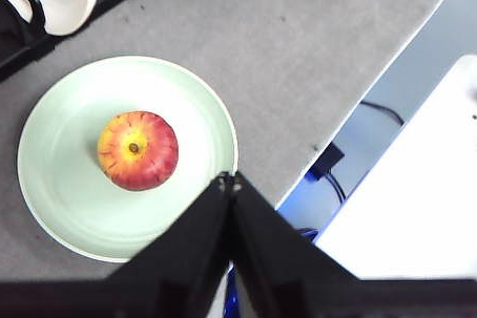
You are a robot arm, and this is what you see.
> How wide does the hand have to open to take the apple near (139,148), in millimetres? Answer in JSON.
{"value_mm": 69}
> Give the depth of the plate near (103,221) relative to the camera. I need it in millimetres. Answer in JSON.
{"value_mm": 434}
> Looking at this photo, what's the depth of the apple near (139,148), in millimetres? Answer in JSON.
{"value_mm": 408}
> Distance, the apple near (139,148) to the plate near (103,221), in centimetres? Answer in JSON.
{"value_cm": 8.3}
